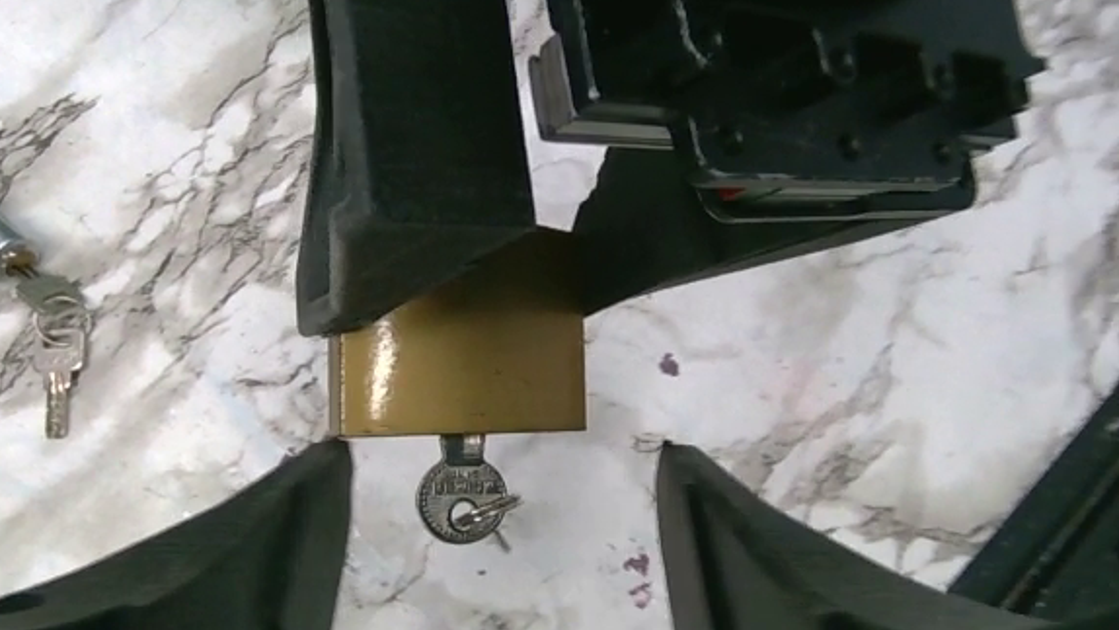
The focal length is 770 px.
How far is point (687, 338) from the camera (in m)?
0.313
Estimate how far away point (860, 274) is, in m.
0.329
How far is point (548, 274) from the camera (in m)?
0.165
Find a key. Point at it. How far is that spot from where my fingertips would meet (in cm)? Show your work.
Where the fingertips would meet: pixel (504, 463), depth ~ 14.9 cm
Key: pixel (57, 355), depth ~ 28.0 cm
Ahead = object depth - fingertip depth = 28.0 - 14.9 = 13.1 cm
Right of the fingertips ~ -17.1 cm
Down from the fingertips ~ -2.3 cm
Distance = sqrt(ahead**2 + right**2 + down**2) = sqrt(13.1**2 + (-17.1)**2 + (-2.3)**2) = 21.7 cm
